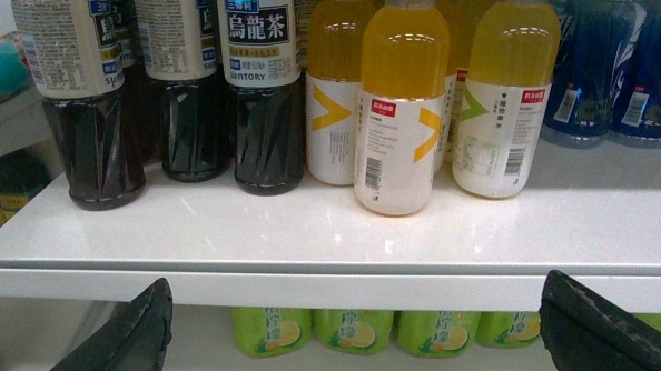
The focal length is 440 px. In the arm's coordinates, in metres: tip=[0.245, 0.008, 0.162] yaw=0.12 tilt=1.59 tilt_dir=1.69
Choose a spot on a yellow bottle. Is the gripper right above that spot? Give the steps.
Yellow bottle: pixel (407, 41)
Where the gripper would land: below the image
Offset right in the image ~ 0.055 m
Offset up in the image ~ 0.244 m
Image right, in the arm's axes = (cos(yaw), sin(yaw)) = (cos(0.12), sin(0.12)) = (0.993, 0.120)
Image up, in the arm's axes = (-sin(yaw), cos(yaw)) = (-0.120, 0.993)
Move = offset right * image right + offset up * image up = 0.055 * (0.993, 0.120) + 0.244 * (-0.120, 0.993) = (0.025, 0.249) m
New position = tip + move = (0.245, 0.008) + (0.025, 0.249) = (0.270, 0.257) m
Distance to move = sqrt(0.025**2 + 0.249**2) = 0.250 m
Lined up (within 0.02 m)? 0.250 >= 0.02, so no
